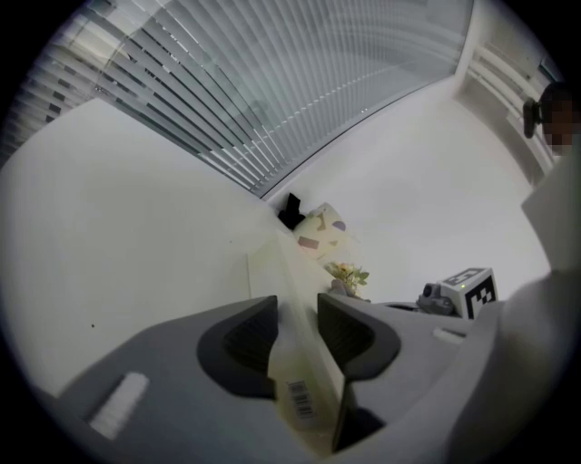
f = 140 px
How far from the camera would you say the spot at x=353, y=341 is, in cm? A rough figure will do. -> 6 centimetres.
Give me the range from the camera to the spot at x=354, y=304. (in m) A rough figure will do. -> 0.07 metres.
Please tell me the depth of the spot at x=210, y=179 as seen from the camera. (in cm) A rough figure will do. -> 24 centimetres.
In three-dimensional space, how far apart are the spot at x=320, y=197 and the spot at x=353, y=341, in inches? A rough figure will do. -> 28 inches.
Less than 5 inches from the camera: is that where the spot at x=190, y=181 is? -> Nope.
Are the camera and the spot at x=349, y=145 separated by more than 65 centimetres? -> Nope.
